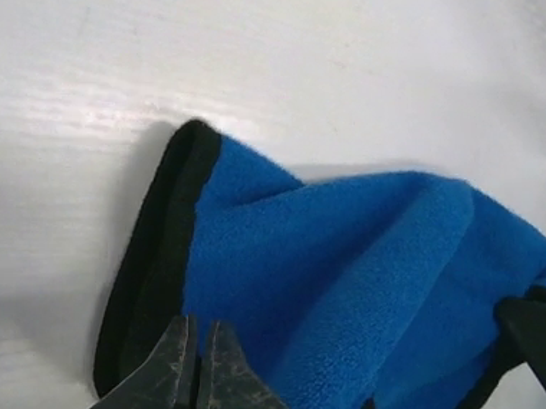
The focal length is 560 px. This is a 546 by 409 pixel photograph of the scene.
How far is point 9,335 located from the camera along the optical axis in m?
0.17

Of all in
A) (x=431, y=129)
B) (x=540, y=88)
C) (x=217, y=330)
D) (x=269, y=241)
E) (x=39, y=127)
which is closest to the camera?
(x=217, y=330)

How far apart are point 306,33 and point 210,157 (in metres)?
0.07

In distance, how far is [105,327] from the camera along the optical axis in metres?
0.19

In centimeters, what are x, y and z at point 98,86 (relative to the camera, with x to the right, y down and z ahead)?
(-5.8, -3.9, 18.7)

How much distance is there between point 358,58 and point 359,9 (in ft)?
0.07

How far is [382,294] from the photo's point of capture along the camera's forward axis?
220 mm

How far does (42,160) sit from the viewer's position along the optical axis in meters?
0.18

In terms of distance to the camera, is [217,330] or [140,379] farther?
[217,330]

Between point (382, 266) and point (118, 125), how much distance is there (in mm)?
116

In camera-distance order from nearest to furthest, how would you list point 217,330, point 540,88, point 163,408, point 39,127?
1. point 163,408
2. point 217,330
3. point 39,127
4. point 540,88

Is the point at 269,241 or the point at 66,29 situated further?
the point at 269,241

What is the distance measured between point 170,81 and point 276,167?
5.4cm

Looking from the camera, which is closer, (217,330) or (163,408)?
(163,408)

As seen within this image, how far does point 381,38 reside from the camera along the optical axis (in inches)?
10.57

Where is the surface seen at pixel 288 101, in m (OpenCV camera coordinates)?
(0.006, -0.042, 0.238)

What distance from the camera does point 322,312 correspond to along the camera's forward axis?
210 mm

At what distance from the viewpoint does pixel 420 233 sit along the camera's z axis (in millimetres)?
251

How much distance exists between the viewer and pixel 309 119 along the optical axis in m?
0.25

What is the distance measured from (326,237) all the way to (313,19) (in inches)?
3.55

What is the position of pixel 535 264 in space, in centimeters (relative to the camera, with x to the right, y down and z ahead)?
(13.5, 3.2, 29.8)

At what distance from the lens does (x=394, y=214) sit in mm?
261

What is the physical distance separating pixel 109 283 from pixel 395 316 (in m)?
0.11
